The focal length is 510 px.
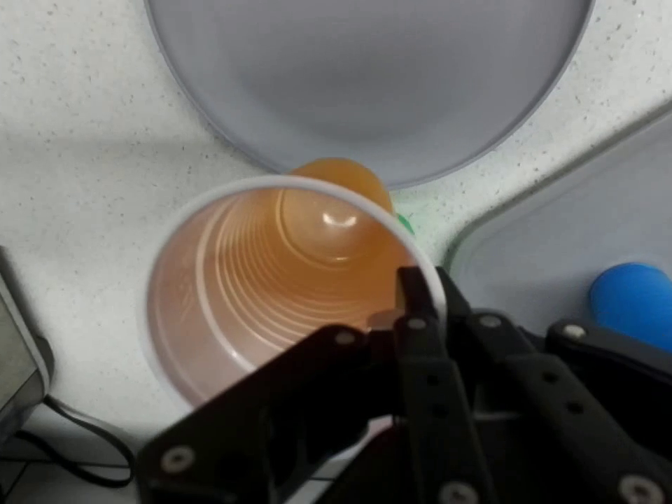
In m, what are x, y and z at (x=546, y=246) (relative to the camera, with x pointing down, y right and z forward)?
(-0.004, 0.164, 0.404)

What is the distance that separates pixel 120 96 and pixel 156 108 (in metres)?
0.03

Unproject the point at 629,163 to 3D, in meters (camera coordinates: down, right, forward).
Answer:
(-0.061, 0.203, 0.359)

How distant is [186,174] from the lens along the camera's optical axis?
401 mm

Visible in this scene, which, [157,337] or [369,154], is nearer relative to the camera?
[157,337]

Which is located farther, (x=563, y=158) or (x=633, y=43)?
(x=563, y=158)

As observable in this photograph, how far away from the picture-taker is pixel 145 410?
0.58m

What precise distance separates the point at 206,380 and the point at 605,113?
310 mm

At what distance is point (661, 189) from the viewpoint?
367 mm

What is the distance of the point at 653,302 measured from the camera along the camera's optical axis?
35.5 centimetres

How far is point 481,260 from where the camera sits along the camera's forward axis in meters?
0.42

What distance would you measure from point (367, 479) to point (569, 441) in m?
0.03

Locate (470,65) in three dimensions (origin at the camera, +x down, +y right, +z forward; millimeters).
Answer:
(-119, 85, 328)

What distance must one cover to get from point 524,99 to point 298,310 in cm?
21.5

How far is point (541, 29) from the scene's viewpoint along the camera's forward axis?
312mm

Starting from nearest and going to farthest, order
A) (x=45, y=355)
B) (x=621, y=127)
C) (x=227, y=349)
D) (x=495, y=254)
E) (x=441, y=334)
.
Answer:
(x=441, y=334), (x=227, y=349), (x=621, y=127), (x=495, y=254), (x=45, y=355)

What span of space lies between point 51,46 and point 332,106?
7.92 inches

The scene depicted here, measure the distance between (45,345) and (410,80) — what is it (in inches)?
17.76

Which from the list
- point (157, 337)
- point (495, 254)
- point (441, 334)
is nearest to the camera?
point (441, 334)

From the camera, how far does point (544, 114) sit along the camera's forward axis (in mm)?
347

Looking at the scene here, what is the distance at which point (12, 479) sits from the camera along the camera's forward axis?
640 mm

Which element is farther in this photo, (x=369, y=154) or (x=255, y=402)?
(x=369, y=154)

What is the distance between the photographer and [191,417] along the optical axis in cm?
9.5
